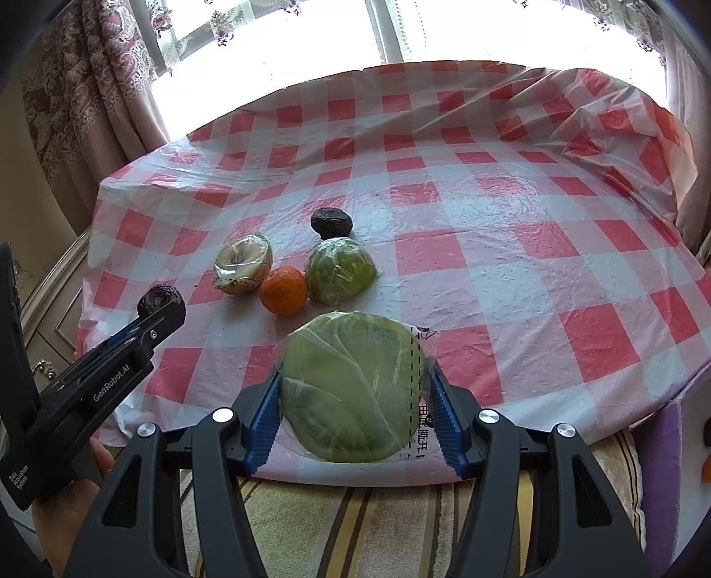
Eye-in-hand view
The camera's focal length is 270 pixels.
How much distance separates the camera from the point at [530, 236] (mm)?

212

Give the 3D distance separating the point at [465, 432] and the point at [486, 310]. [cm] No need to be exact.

12

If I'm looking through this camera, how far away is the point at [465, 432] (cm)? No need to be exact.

7

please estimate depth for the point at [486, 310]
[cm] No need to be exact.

17

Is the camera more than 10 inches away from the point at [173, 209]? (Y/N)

Y

